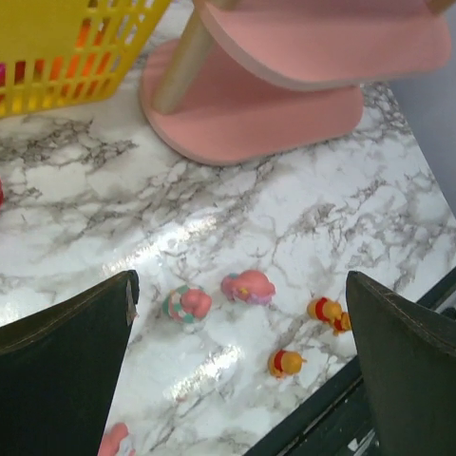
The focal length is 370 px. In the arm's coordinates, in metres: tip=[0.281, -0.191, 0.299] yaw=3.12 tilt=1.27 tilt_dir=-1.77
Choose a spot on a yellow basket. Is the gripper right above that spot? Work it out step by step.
Yellow basket: pixel (27, 56)
Going straight down, the gripper lands at: (114, 333)
Offset right in the picture ≈ -0.114 m
Offset up in the picture ≈ 0.199 m
Picture right, in the arm's axes = (cos(yaw), sin(yaw)) = (cos(3.12), sin(3.12)) = (-1.000, 0.022)
Picture up, in the arm's axes = (-sin(yaw), cos(yaw)) = (-0.022, -1.000)
Move = offset right * picture right + offset up * picture up = -0.114 * (-1.000, 0.022) + 0.199 * (-0.022, -1.000) = (0.110, -0.202) m
Goal = tip + move = (0.281, -0.191) + (0.110, -0.202) = (0.391, -0.393) m
Distance to move = sqrt(0.110^2 + (-0.202)^2) = 0.230 m
Lined up (within 0.02 m)? 0.230 >= 0.02, so no
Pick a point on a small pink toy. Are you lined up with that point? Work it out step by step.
Small pink toy: pixel (250, 287)
Going straight down, the gripper lands at: (114, 333)
Offset right in the picture ≈ 0.129 m
Offset up in the picture ≈ 0.051 m
Picture right, in the arm's axes = (cos(yaw), sin(yaw)) = (cos(3.12), sin(3.12)) = (-1.000, 0.022)
Picture up, in the arm's axes = (-sin(yaw), cos(yaw)) = (-0.022, -1.000)
Move = offset right * picture right + offset up * picture up = 0.129 * (-1.000, 0.022) + 0.051 * (-0.022, -1.000) = (-0.130, -0.048) m
Goal = tip + move = (0.281, -0.191) + (-0.130, -0.048) = (0.151, -0.239) m
Distance to move = sqrt((-0.130)^2 + (-0.048)^2) = 0.139 m
Lined up (within 0.02 m)? 0.139 >= 0.02, so no
